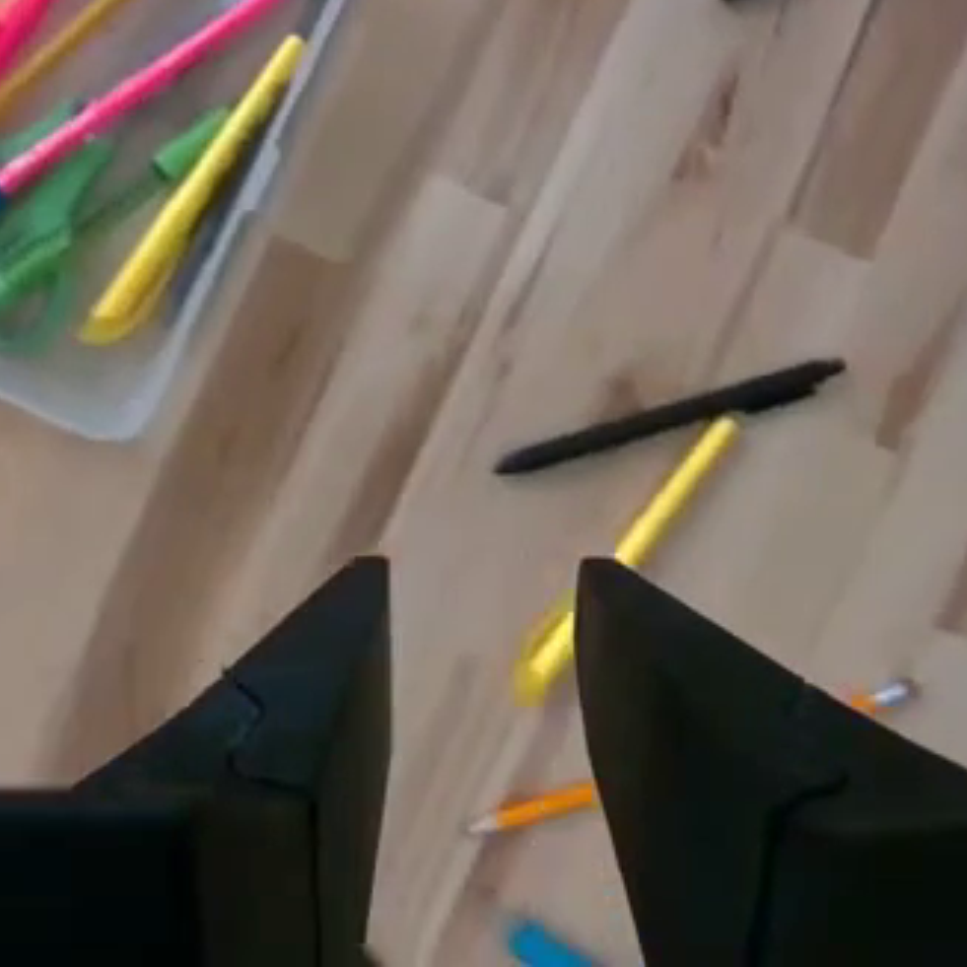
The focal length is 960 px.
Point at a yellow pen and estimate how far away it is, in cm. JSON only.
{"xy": [137, 288], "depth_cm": 35.6}
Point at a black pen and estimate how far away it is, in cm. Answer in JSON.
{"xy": [779, 388], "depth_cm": 38.1}
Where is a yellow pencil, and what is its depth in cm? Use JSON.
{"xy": [31, 75], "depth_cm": 35.2}
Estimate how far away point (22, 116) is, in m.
0.360
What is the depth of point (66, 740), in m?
0.370
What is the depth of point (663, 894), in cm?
7.9
